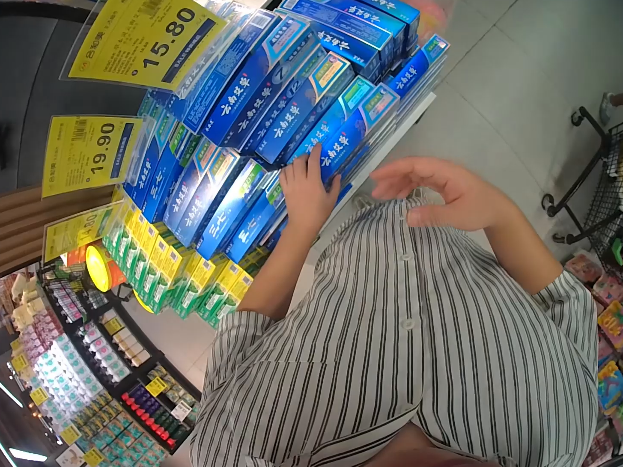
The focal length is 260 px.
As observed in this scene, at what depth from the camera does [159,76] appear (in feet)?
0.94

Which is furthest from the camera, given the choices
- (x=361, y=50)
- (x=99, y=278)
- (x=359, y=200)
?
(x=359, y=200)

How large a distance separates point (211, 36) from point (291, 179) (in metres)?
0.28

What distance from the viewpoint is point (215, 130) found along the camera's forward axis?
34.0cm

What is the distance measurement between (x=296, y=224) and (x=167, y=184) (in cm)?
26.6

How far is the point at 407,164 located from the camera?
0.762 feet

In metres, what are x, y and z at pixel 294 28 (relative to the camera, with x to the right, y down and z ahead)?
(-0.023, -0.279, 0.275)

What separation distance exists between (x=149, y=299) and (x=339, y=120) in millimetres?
585

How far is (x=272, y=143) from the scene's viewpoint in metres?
0.43

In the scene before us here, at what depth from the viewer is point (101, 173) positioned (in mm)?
364

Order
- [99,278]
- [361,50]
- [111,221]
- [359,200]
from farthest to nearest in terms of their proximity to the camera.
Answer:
[359,200] > [99,278] > [111,221] > [361,50]

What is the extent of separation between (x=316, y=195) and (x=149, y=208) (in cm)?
33.9

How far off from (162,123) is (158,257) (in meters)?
0.28

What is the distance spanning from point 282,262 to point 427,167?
278mm

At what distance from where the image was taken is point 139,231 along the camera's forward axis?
1.609 feet

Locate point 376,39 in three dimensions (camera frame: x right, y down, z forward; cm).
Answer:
(10.5, -32.0, 33.4)

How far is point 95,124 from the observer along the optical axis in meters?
0.29

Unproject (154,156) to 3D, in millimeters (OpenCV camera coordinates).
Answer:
(-301, -150, 422)

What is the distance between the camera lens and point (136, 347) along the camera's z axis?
6.920ft

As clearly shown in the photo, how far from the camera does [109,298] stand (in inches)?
82.20

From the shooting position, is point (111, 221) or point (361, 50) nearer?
point (361, 50)
